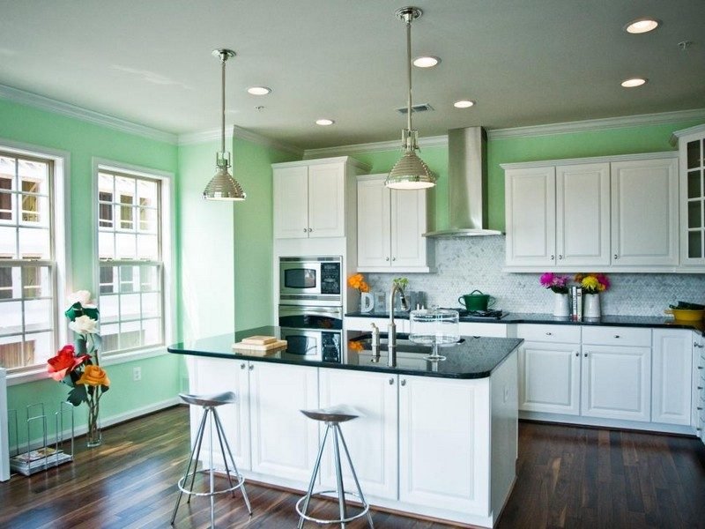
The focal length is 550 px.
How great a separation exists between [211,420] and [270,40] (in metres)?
2.27

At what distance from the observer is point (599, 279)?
4.95 m

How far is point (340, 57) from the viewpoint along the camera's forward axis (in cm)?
338

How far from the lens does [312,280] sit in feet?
18.0

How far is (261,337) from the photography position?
331 cm

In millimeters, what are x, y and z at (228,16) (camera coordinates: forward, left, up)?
(2797, 628, 1258)

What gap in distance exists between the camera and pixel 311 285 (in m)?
5.51

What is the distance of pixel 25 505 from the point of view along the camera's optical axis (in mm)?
3146

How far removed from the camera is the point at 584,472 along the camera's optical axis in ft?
11.7

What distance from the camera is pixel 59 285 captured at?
4332mm

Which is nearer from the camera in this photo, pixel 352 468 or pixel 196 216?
pixel 352 468

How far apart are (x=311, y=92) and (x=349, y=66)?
23.6 inches

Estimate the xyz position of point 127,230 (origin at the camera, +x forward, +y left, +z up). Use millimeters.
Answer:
(4984, 2036, 307)

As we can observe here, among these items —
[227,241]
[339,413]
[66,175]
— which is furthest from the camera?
[227,241]

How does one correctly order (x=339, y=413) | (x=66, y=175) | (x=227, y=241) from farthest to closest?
(x=227, y=241), (x=66, y=175), (x=339, y=413)

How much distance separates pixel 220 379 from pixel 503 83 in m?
2.77

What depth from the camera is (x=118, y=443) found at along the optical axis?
425 cm

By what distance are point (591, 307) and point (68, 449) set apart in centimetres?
437

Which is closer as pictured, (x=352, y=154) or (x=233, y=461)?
(x=233, y=461)

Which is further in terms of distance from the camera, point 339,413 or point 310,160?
point 310,160

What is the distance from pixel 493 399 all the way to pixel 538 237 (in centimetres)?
255

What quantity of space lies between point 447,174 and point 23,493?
4358 mm

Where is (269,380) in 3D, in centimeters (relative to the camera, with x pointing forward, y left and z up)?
(320, 48, -67)
